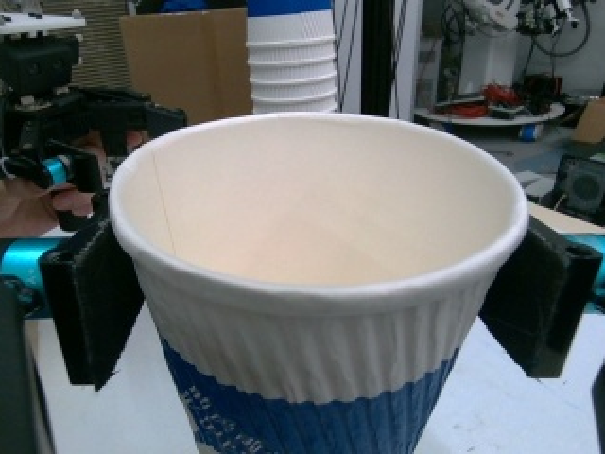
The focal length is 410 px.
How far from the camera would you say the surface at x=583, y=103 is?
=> 2.822 metres
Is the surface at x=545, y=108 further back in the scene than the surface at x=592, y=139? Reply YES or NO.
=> YES
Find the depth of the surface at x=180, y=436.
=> 0.250 metres
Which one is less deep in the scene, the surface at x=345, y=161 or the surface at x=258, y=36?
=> the surface at x=345, y=161
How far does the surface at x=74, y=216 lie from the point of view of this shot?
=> 0.310 metres
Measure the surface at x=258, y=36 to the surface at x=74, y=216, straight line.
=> 0.210 metres
